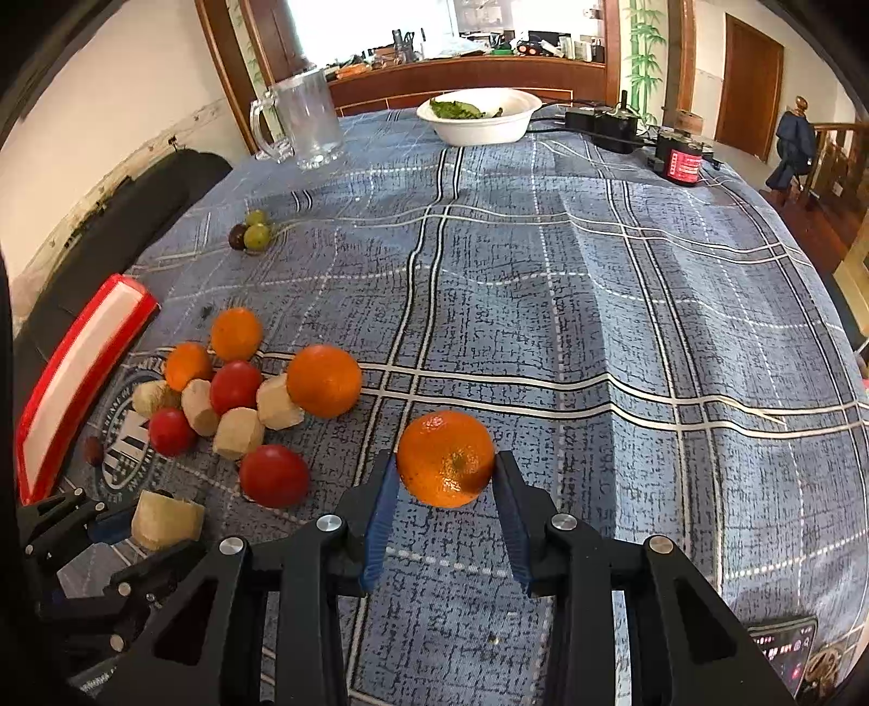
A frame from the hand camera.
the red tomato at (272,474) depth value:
0.122 m.
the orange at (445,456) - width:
0.034 m.
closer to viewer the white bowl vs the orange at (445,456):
The orange.
